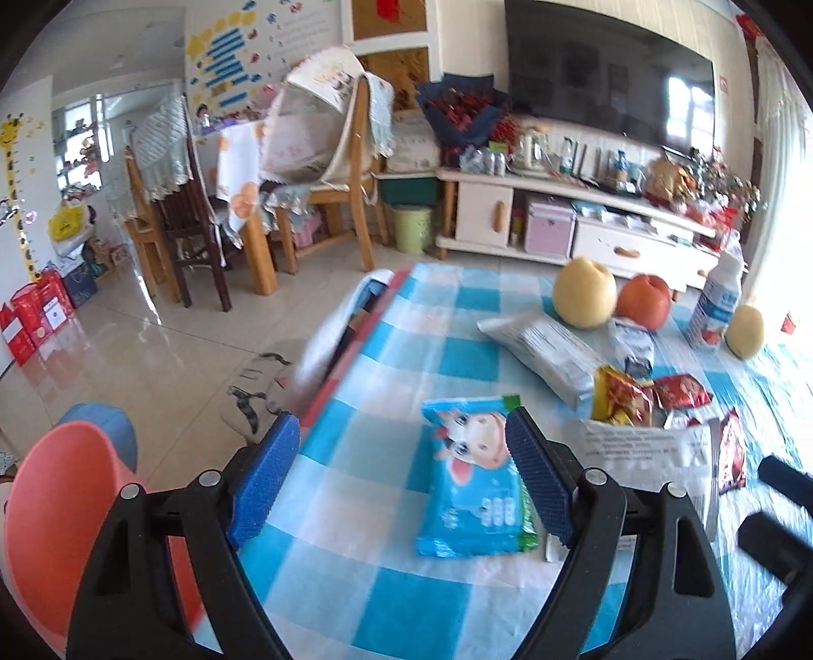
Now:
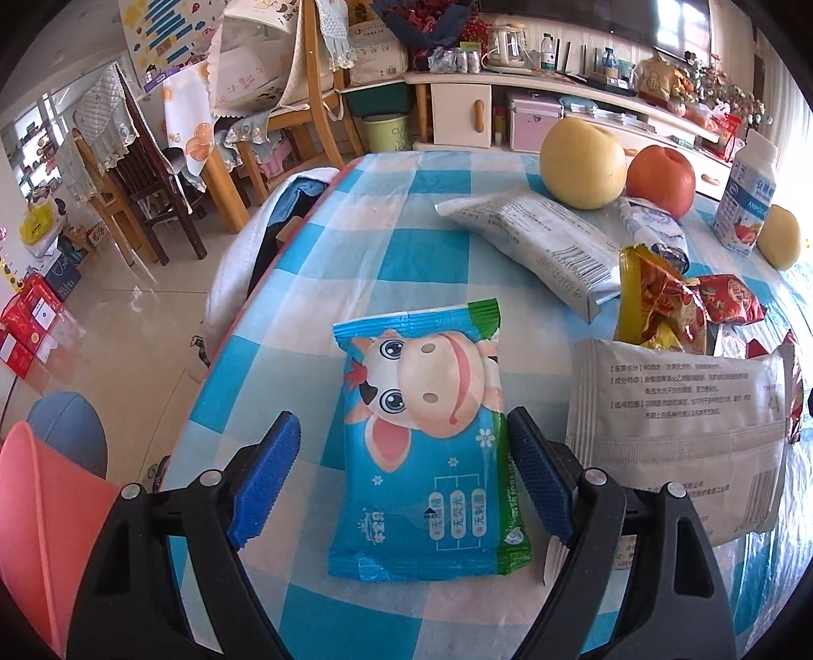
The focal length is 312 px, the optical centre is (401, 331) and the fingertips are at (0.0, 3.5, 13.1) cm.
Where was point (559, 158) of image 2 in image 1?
[567, 289]
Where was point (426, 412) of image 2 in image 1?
[480, 455]
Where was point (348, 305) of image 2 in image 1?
[419, 389]
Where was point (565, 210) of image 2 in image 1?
[567, 331]
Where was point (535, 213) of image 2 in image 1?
[546, 335]
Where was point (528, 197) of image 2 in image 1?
[542, 320]
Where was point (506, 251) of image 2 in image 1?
[524, 361]
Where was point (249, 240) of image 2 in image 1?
[334, 326]
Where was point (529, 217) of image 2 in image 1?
[542, 338]
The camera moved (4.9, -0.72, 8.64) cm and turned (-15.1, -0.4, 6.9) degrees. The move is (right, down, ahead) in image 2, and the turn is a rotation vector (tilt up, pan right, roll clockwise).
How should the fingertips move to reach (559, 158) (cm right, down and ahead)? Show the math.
Match in image 1: (567, 289)
Lens distortion: too large to triangulate
Depth by eye ≈ 19.2 cm
Right of the camera ≈ 12.2 cm
Down from the camera ≈ -13.5 cm
From the fingertips = (right, down, depth) − fingertips = (12.2, -13.5, 19.2) − (0.0, 3.5, 13.1) = (12.2, -17.0, 6.1) cm
Between the fingers? no
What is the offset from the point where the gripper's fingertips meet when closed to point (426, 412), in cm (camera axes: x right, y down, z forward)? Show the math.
Match in image 1: (480, 455)
Lens distortion: too large to triangulate
Depth by eye ≈ 10.9 cm
Right of the camera = (x − centre x) × depth ÷ focal length = (426 − 401) × 10.9 ÷ 312 = 0.9 cm
Down from the camera = (y − centre y) × depth ÷ focal length = (412 − 331) × 10.9 ÷ 312 = 2.8 cm
From the fingertips = (right, down, depth) − fingertips = (0.9, 2.8, 10.9) − (0.0, 3.5, 13.1) = (0.9, -0.7, -2.2) cm
Between the fingers? maybe
